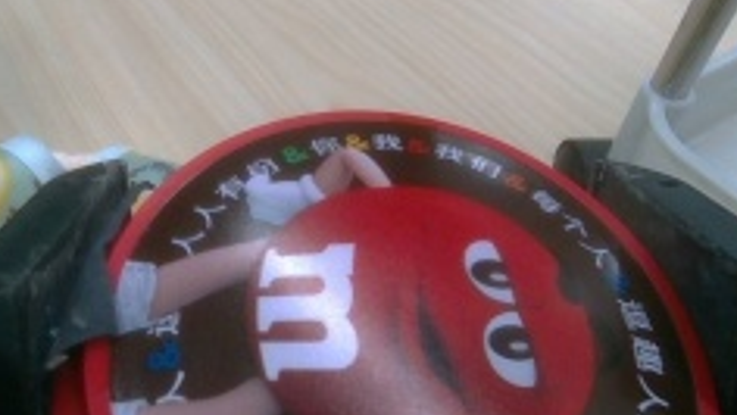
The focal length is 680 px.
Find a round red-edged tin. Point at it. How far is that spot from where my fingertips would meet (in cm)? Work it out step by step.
Where the fingertips would meet: pixel (349, 195), depth ≈ 11.2 cm
Round red-edged tin: pixel (426, 310), depth ≈ 7.6 cm
Ahead = object depth - fingertip depth = 7.6 - 11.2 = -3.6 cm
Right of the fingertips ≈ 0.6 cm
Down from the fingertips ≈ 1.1 cm
Straight-line distance = √(ahead² + right² + down²) = √((-3.6)² + 0.6² + 1.1²) = 3.8 cm
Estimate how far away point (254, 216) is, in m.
0.083
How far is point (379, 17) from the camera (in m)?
0.368
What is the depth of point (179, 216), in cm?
8.2
